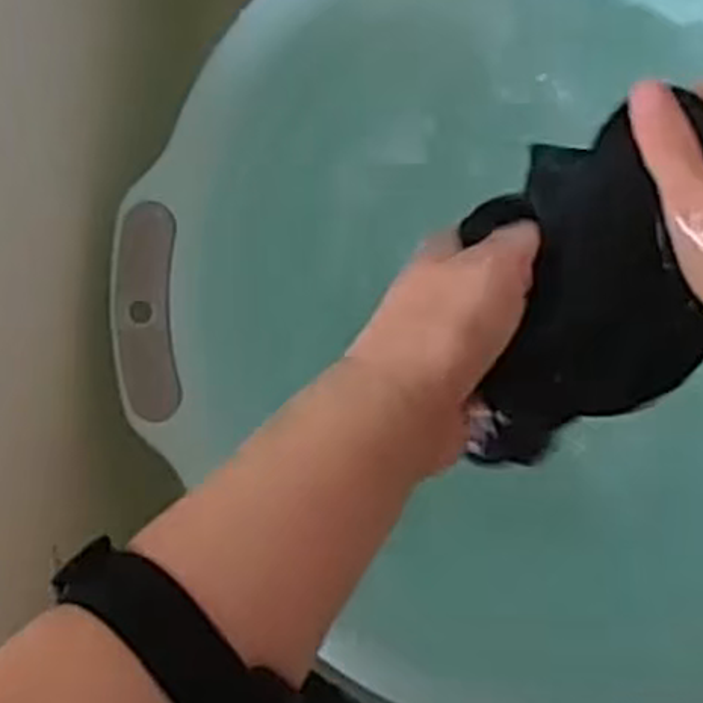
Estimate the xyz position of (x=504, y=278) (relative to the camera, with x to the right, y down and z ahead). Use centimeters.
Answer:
(5.2, -2.5, 35.9)

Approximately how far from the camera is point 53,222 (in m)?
0.432

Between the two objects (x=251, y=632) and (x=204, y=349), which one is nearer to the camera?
(x=251, y=632)

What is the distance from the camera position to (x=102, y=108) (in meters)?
0.466

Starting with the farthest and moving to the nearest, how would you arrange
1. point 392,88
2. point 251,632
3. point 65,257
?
1. point 392,88
2. point 65,257
3. point 251,632

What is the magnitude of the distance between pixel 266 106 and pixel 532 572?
249 mm

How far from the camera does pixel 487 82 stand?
1.637 feet

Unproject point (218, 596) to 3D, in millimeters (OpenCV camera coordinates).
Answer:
(-38, 69, 310)

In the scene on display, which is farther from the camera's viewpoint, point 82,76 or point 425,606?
point 425,606

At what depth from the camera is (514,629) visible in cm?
49.2

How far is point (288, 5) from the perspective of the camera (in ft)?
1.497

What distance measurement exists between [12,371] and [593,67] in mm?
309

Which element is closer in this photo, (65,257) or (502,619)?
(65,257)

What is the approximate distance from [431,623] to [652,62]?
0.960 feet

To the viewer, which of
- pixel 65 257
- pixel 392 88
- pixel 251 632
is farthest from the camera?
pixel 392 88

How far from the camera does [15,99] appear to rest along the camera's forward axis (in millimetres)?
408

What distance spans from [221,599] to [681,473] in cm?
28.2

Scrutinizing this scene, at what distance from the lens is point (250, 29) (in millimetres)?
454

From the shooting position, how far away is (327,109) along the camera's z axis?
1.582ft

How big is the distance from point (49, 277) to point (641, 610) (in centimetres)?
30.1

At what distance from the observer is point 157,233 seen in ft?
1.505

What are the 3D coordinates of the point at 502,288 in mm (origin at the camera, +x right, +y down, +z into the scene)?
(52, -22, 360)

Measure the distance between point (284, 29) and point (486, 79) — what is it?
10.3 cm
